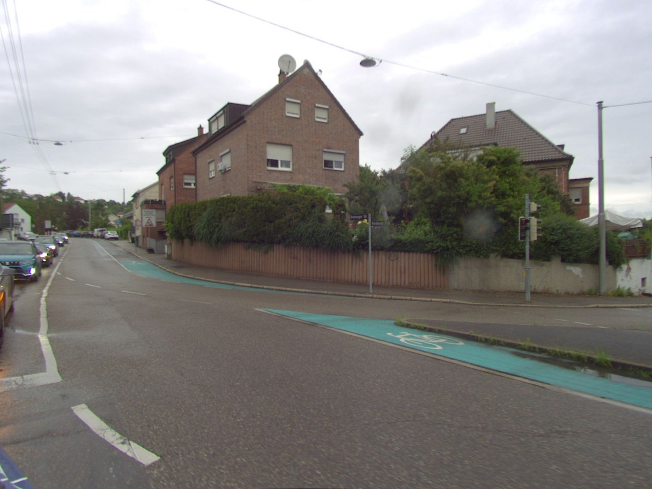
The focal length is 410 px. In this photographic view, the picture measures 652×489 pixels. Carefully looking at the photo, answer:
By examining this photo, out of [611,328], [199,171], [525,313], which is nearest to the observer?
[611,328]

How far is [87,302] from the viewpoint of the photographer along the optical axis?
1142cm

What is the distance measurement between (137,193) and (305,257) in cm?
3839

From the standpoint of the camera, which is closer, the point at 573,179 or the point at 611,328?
the point at 611,328

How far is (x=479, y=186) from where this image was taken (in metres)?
17.5

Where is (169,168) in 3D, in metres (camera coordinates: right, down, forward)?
(-15.48, -7.28, 39.54)

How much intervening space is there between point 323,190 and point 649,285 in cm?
1816

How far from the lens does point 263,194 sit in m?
24.4

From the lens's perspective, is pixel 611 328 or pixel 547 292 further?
pixel 547 292

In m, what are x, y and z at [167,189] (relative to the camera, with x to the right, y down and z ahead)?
(-16.29, -5.44, 40.99)

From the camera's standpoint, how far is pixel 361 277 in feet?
62.6

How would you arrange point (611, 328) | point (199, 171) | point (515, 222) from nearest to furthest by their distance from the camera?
1. point (611, 328)
2. point (515, 222)
3. point (199, 171)

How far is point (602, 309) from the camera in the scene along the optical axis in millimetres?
14875

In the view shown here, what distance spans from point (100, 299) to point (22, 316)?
3232 millimetres

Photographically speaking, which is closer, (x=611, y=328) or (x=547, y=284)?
(x=611, y=328)

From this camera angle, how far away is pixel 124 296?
13009 millimetres

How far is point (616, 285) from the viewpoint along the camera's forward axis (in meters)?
20.4

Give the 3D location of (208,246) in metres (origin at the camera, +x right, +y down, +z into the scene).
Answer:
(-6.84, 0.13, 23.33)

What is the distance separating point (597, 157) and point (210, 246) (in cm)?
1995

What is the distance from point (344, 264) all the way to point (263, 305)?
8.03 meters

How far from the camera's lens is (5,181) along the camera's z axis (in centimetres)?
4752

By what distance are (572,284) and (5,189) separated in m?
58.1

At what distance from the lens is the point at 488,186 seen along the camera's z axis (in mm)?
17308
